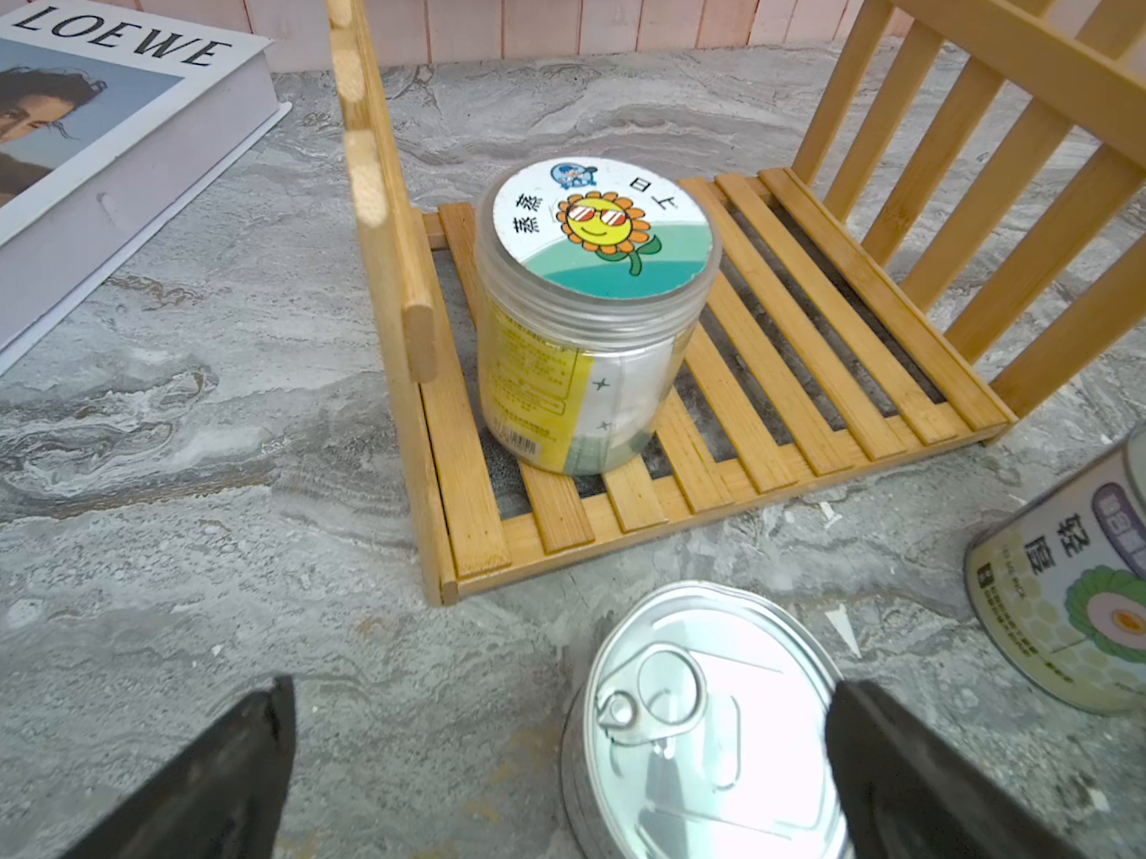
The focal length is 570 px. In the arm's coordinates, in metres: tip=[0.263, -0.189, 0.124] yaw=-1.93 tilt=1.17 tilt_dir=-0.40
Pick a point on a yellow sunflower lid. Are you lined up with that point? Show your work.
Yellow sunflower lid: at (600, 225)
Where the gripper would land if lowered vertically: (526, 796)
Offset right in the image ≈ 0.015 m
Offset up in the image ≈ 0.137 m
Image right, in the arm's axes = (cos(yaw), sin(yaw)) = (cos(-1.93), sin(-1.93)) = (-0.352, -0.936)
Image up, in the arm's axes = (-sin(yaw), cos(yaw)) = (0.936, -0.352)
Move = offset right × image right + offset up × image up = 0.015 × (-0.352, -0.936) + 0.137 × (0.936, -0.352) = (0.123, -0.062) m
New position = tip + move = (0.263, -0.189) + (0.123, -0.062) = (0.386, -0.251) m
Distance to move = √(0.123² + (-0.062)²) = 0.138 m
Lined up (within 0.02 m)? 0.138 ≥ 0.02, so no
